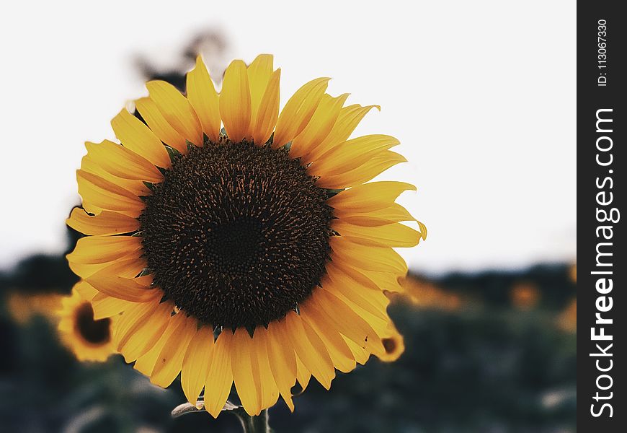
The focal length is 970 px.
Q1. distance camera the yellow petal @ 362,171
Give it in m. Round it. Number only.
A1. 0.54

Q2. Estimate depth: the dark brown disc florets @ 236,234. Give it in m. Round it. Number only.
A2. 0.55

Q3. How far does the camera sit from the sunflower @ 241,237 in m? Round it. Number only.
A3. 0.55

Q4. Check whether the distance from the camera to the spot at pixel 267,244 is below 0.28 m. Write 1 for yes and 0 for no.
A4. 0

Q5. Please tell me the depth of the spot at pixel 248,81 as seen from the camera. Give it in m. Round it. Number only.
A5. 0.53

Q6. Range to the spot at pixel 170,247 in m? Round it. Number only.
A6. 0.55

Q7. depth of the spot at pixel 295,318
Give it in m. Round it. Number only.
A7. 0.57

Q8. Give the 3D distance separating the dark brown disc florets @ 236,234 and the yellow petal @ 362,171. Give it in m. Round it. Number only.
A8. 0.08

